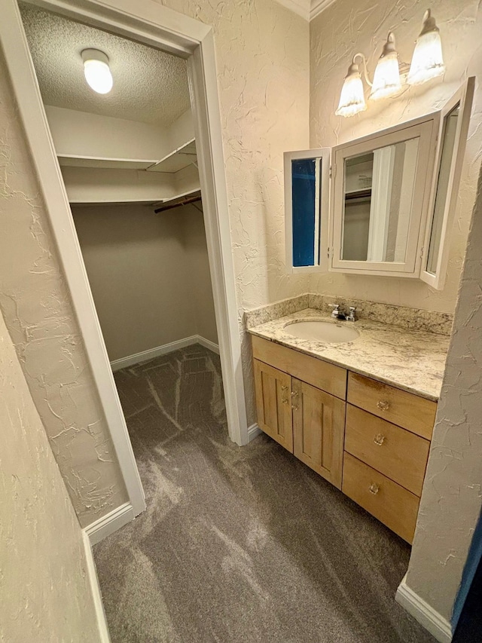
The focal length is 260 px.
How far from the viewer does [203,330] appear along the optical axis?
3.27 meters

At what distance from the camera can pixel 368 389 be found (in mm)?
1043

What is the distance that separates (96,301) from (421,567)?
290 centimetres

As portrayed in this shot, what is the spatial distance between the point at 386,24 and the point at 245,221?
103 centimetres

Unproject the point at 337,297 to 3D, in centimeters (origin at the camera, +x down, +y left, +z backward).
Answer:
(-15, -61, -168)

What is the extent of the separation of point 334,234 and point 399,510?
131 centimetres

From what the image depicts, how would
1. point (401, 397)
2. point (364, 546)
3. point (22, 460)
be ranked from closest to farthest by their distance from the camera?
1. point (22, 460)
2. point (401, 397)
3. point (364, 546)

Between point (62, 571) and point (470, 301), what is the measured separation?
3.96 ft

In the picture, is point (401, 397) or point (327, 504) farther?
point (327, 504)

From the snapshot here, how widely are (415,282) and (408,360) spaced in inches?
18.6

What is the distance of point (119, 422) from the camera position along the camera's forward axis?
1214 mm

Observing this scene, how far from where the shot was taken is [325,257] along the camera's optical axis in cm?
154

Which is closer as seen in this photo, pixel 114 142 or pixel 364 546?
pixel 364 546

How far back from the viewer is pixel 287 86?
1410mm

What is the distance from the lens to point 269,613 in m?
0.97

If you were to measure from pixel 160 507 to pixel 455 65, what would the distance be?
7.78 feet

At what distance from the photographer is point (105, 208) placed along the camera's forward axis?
2527 millimetres

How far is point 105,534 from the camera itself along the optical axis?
4.17 ft

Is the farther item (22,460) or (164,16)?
(164,16)

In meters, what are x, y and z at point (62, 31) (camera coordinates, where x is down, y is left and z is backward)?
(-1.35, 0.83, -1.22)

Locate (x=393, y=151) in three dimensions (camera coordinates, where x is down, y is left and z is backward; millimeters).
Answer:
(-775, -694, -1197)

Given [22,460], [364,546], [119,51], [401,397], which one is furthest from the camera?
[119,51]

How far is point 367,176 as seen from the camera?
1.32m
